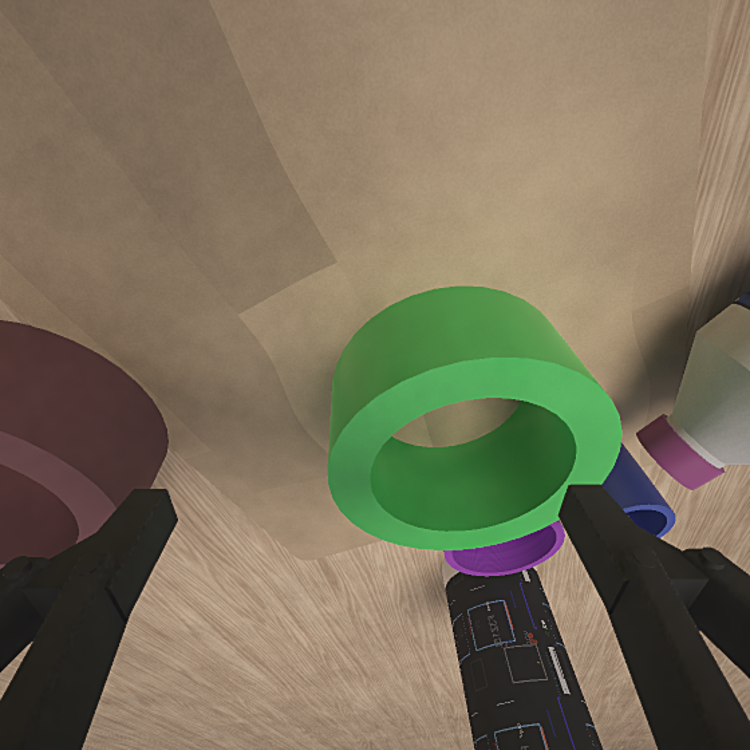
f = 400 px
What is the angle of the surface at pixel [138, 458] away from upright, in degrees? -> 0 degrees
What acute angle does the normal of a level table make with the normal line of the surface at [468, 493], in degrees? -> 90 degrees
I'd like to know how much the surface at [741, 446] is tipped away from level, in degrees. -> 44 degrees
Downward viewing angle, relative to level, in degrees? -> 52 degrees
